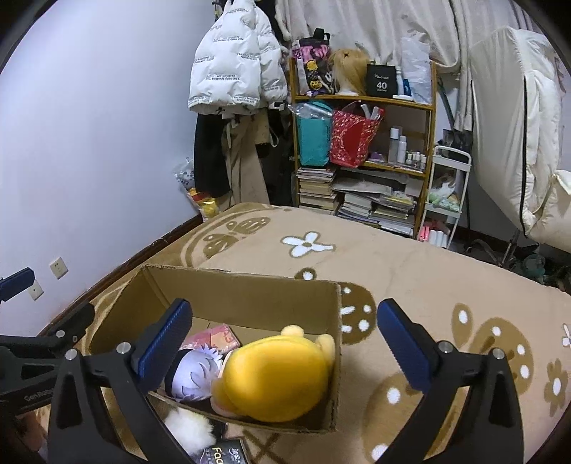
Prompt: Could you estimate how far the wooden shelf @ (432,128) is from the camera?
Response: It's roughly 70.8 cm from the lens.

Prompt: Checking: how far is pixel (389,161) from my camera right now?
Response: Roughly 96.2 cm from the viewpoint.

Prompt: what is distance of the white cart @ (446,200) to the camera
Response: It's roughly 82.4 cm from the lens.

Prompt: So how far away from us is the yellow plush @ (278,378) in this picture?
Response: 14.3 cm or so.

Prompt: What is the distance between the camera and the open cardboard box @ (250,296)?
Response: Roughly 24.3 cm from the viewpoint.

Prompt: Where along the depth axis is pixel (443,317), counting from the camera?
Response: 26.8 cm, roughly.

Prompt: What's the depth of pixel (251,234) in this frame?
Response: That's 51.3 cm.

